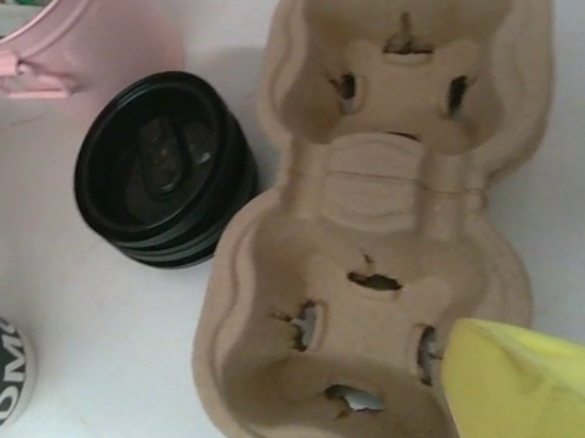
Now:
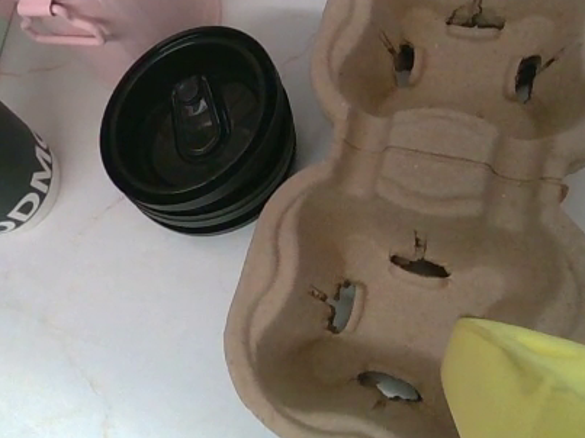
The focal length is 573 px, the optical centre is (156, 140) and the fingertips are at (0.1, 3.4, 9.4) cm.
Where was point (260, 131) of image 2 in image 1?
[215, 167]
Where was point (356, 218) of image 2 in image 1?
[310, 240]
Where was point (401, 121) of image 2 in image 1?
[339, 146]
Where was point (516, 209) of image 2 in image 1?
[446, 220]
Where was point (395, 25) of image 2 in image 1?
[335, 57]
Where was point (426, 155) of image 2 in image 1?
[362, 177]
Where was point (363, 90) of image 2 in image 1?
[307, 120]
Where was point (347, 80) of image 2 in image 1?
[290, 113]
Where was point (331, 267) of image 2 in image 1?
[293, 289]
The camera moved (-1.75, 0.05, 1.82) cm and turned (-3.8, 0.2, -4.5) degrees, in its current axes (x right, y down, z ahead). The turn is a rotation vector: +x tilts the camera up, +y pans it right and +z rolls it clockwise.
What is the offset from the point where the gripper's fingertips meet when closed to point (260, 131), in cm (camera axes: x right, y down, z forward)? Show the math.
Same point in image 1: (215, 167)
Lens distortion: small
Without the rotation = (215, 167) rotated by (3.8, -0.2, 4.5) degrees = (212, 133)
Shift in x = 212 - 260 = -48 px
Pixels from centre = 212 - 156 = 56 px
Depth = (focal length * move right - pixels from centre * move ahead) / shift = (573 * (-1.75) - 56 * 1.82) / (-48) = (-1002.75 - 101.92) / (-48) = -1104.67 / (-48) = 23.0 cm
Right of the camera = (x - centre x) * depth / focal length = (260 - 156) * 23.0 / 573 = 4.2 cm
Down from the camera = (y - centre y) * depth / focal length = (131 - 140) * 23.0 / 573 = -0.4 cm
Offset = (right, down, depth) - fingertips = (4.2, -0.4, 23.0) - (0.1, 3.4, 9.4) = (4.1, -3.8, 13.6) cm
Would closing now pinch that exact spot? no
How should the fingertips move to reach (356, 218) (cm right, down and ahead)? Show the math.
Same point in image 1: (310, 240)
Lens distortion: small
Without the rotation = (310, 240) rotated by (3.8, -0.2, 4.5) degrees = (300, 213)
Shift in x = 300 - 356 = -56 px
Pixels from centre = 300 - 156 = 144 px
Depth = (focal length * move right - pixels from centre * move ahead) / shift = (573 * (-1.75) - 144 * 1.82) / (-56) = (-1002.75 - 262.08) / (-56) = -1264.83 / (-56) = 22.6 cm
Right of the camera = (x - centre x) * depth / focal length = (356 - 156) * 22.6 / 573 = 7.9 cm
Down from the camera = (y - centre y) * depth / focal length = (218 - 140) * 22.6 / 573 = 3.1 cm
Offset = (right, down, depth) - fingertips = (7.9, 3.1, 22.6) - (0.1, 3.4, 9.4) = (7.8, -0.3, 13.2) cm
Would closing now pinch that exact spot? no
